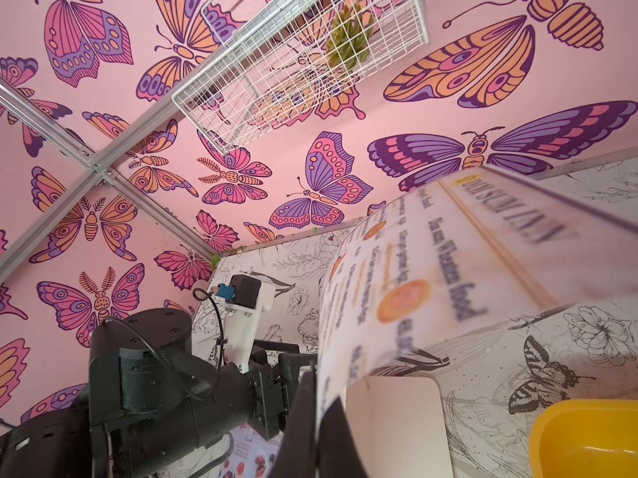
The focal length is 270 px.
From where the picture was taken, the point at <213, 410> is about 24.8 cm away.
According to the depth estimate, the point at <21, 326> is 53.1 cm from the camera.
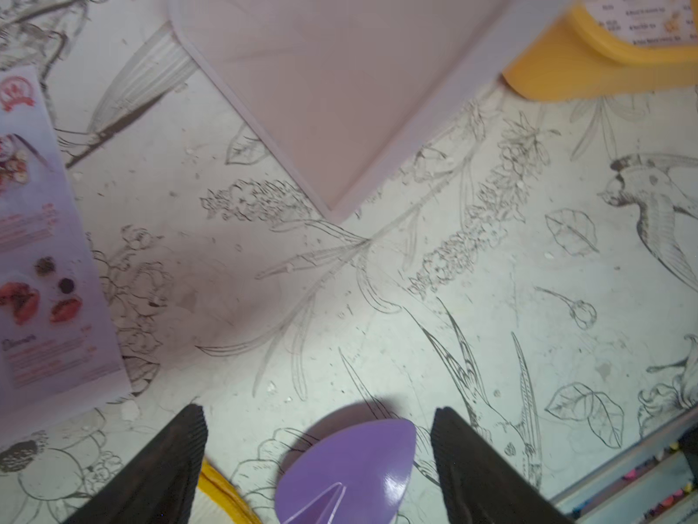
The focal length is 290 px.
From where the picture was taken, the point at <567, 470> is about 23.2 cm away.
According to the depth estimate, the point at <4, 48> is 16.8 cm from the camera.
